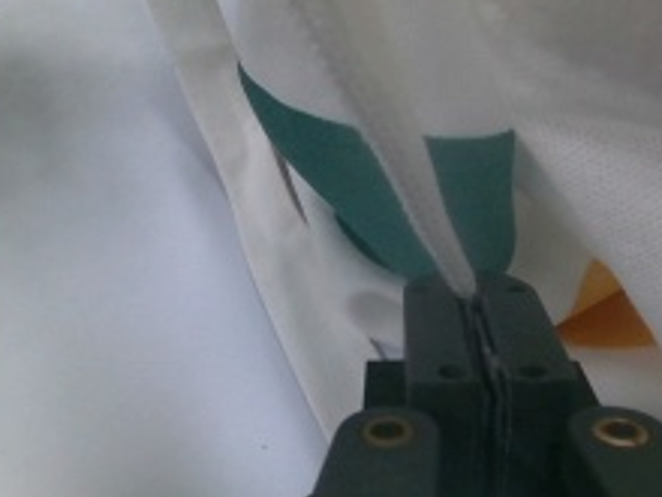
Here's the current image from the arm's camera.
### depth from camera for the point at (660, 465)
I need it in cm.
6.0

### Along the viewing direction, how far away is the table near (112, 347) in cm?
21.5

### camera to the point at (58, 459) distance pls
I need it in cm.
19.2

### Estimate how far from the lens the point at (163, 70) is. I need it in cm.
31.8

